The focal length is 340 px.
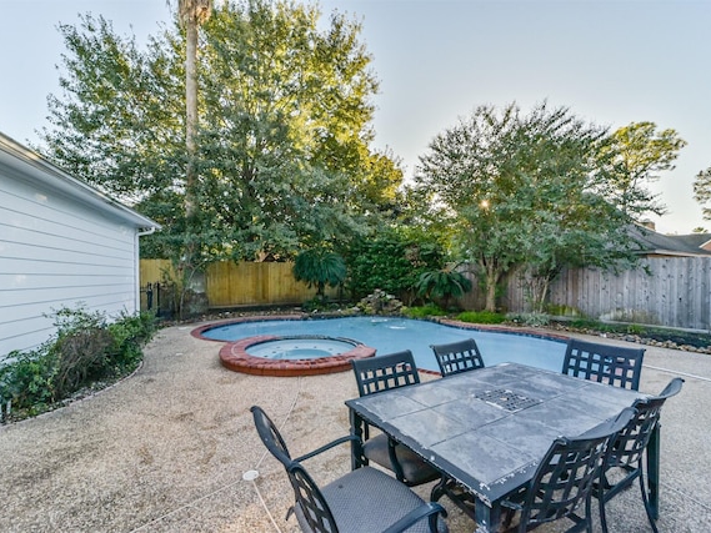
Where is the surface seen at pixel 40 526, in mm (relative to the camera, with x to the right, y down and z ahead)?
(-1777, 1467, 1901)

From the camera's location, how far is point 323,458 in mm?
2624

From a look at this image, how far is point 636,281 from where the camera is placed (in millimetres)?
7853

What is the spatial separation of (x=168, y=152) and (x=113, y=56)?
3896 millimetres

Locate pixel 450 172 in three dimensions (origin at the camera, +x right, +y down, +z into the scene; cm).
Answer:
(265, -262, 937)

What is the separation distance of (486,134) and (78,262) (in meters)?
9.40

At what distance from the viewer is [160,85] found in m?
11.0

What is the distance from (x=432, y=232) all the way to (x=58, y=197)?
28.1 ft

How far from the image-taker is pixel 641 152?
55.8 feet

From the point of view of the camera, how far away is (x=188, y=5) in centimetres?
963

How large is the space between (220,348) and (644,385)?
6515mm

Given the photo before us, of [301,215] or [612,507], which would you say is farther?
[301,215]

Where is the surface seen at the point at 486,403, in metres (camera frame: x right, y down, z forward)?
(0.78, 0.81, 1.98)

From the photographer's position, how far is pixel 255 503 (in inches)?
82.3

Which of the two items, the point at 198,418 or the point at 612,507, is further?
the point at 198,418

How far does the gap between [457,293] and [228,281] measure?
7.82m

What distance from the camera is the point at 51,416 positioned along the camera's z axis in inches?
132

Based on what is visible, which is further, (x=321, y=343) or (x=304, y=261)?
(x=304, y=261)

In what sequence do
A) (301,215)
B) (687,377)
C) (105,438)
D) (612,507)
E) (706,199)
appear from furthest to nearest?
(706,199) > (301,215) > (687,377) > (105,438) > (612,507)

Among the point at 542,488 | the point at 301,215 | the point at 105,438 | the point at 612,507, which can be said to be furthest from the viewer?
the point at 301,215

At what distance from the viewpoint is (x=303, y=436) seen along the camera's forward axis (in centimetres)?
296

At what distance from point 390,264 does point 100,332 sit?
30.3 feet

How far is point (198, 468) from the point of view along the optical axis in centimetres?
247
